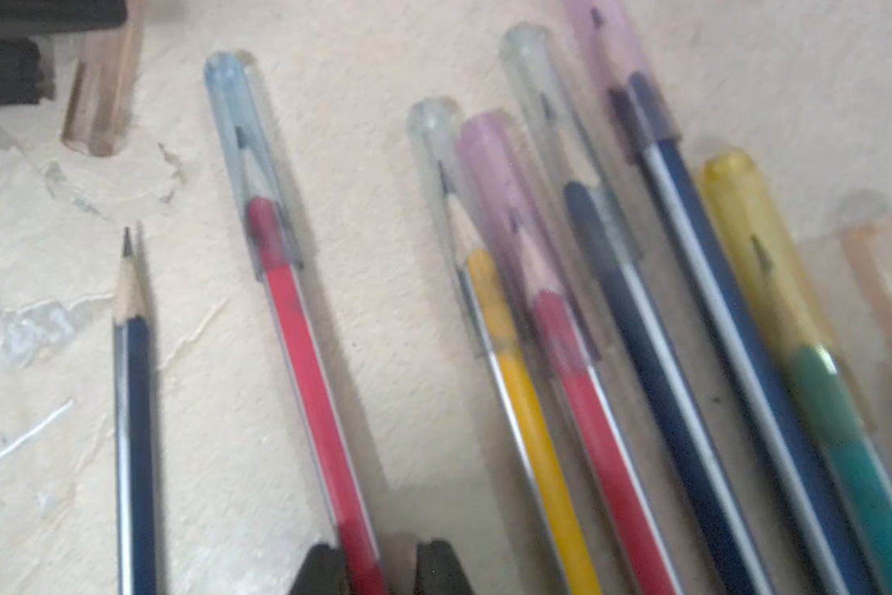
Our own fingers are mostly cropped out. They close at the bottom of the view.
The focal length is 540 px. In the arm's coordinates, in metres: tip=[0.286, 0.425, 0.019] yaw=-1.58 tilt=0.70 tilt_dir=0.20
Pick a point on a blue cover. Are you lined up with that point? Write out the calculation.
Blue cover: at (242, 133)
Where the gripper would land, going straight down: (383, 583)
Error right in the picture ≈ -0.032 m
Error up in the picture ≈ 0.083 m
Picture right, in the arm's axes = (cos(yaw), sin(yaw)) = (cos(-1.58), sin(-1.58)) = (-0.009, -1.000)
Picture up, in the arm's axes = (-sin(yaw), cos(yaw)) = (1.000, -0.009)
Move = error right × picture right + error up × picture up = -0.032 × (-0.009, -1.000) + 0.083 × (1.000, -0.009) = (0.083, 0.031) m
Target = tip + move = (0.286, 0.425) + (0.083, 0.031) = (0.369, 0.456) m
Length of the move = √(0.083² + 0.031²) = 0.089 m
Lined up (within 0.02 m)? 0.089 ≥ 0.02, so no
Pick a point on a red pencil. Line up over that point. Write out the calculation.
Red pencil: at (310, 365)
Where the gripper would land, going straight down: (383, 583)
Error right in the picture ≈ -0.014 m
Error up in the picture ≈ 0.036 m
Picture right, in the arm's axes = (cos(yaw), sin(yaw)) = (cos(-1.58), sin(-1.58)) = (-0.009, -1.000)
Picture up, in the arm's axes = (-sin(yaw), cos(yaw)) = (1.000, -0.009)
Move = error right × picture right + error up × picture up = -0.014 × (-0.009, -1.000) + 0.036 × (1.000, -0.009) = (0.036, 0.014) m
Target = tip + move = (0.286, 0.425) + (0.036, 0.014) = (0.322, 0.439) m
Length of the move = √(0.036² + 0.014²) = 0.039 m
Lined up before the move (within 0.02 m)? 0.039 ≥ 0.02, so no
